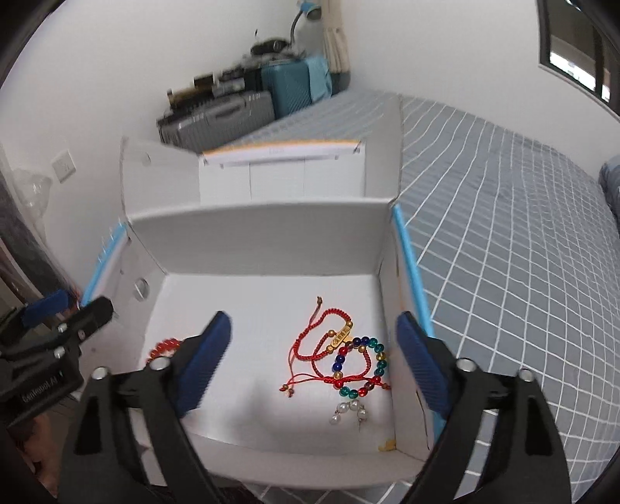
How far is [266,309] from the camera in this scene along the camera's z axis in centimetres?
28.6

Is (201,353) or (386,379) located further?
(386,379)

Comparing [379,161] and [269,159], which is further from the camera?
[269,159]

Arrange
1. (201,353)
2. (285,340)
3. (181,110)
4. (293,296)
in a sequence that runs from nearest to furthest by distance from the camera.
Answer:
(201,353)
(285,340)
(293,296)
(181,110)

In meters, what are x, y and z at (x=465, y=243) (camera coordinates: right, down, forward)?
(0.254, -0.015, 0.351)

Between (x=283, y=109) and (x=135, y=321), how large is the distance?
0.97 m

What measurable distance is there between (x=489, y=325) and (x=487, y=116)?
1.03 meters

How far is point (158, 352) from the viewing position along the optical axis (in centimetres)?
23.8

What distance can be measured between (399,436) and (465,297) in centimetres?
20.2

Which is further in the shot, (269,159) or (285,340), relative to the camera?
(269,159)

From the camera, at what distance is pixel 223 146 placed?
0.77m

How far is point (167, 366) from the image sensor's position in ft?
0.21

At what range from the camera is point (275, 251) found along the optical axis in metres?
0.28

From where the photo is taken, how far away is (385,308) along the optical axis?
26.4cm

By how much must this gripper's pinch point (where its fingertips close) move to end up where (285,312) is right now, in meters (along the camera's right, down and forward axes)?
(-0.038, 0.036, 0.153)

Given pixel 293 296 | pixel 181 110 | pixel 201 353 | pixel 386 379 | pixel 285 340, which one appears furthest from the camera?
pixel 181 110

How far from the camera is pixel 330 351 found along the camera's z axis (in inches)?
9.50

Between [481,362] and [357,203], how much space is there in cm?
23.7

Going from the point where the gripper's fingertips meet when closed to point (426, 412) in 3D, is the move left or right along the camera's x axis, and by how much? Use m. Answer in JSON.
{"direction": "right", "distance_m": 0.070}

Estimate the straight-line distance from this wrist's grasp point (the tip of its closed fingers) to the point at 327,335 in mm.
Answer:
139

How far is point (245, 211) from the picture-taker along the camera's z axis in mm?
238

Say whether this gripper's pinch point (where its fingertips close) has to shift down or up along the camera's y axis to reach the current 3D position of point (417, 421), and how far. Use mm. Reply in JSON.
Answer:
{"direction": "down", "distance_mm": 85}

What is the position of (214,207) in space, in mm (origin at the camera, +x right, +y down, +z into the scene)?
(-108, -48, 234)

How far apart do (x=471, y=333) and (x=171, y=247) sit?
40.5 cm

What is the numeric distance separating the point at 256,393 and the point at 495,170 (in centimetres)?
81.2

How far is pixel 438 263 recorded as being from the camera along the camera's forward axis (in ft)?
1.05

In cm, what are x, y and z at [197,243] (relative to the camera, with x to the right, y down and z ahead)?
(-15.0, -1.2, 27.5)
